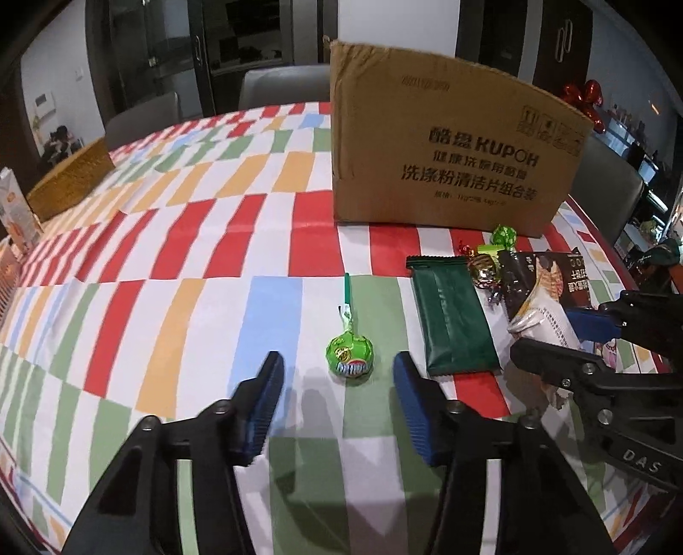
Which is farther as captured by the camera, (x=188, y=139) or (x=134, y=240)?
(x=188, y=139)

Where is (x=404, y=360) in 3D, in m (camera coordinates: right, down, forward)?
(0.029, 0.031, 0.112)

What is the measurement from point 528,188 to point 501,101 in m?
0.089

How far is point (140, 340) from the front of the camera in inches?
6.13

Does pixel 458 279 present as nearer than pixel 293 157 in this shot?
Yes

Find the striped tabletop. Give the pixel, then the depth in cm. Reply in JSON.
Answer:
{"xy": [171, 265], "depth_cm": 20.1}

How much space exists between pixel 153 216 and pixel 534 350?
37.2 centimetres

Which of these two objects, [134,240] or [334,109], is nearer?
[334,109]

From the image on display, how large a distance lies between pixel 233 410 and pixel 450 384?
124 millimetres

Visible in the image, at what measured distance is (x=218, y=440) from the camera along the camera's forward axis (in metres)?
0.061

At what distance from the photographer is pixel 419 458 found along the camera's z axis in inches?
4.61

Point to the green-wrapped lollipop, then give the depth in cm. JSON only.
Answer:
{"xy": [350, 355], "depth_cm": 13.4}

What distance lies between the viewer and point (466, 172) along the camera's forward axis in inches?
6.93

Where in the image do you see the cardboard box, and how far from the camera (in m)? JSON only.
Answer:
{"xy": [448, 162], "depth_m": 0.171}

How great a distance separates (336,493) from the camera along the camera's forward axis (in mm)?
107

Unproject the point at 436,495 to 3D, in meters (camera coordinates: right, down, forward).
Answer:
(0.053, 0.111, 0.103)

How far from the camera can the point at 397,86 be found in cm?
12.8

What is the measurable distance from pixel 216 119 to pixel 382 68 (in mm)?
587

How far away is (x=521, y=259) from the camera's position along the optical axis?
166 mm

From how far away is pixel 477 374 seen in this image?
14.6 centimetres
